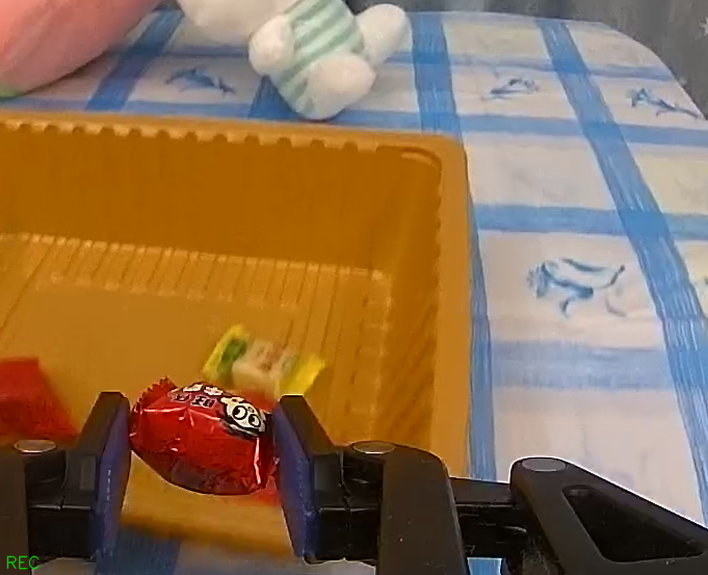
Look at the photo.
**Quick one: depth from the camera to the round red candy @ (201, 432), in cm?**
13.2

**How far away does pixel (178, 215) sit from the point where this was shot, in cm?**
37.5

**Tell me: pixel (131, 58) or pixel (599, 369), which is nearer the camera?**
pixel (599, 369)

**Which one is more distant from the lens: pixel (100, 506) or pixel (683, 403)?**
pixel (683, 403)

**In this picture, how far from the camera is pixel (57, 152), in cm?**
36.5

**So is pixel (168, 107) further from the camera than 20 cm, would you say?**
Yes

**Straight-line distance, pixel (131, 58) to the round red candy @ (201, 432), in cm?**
51.6

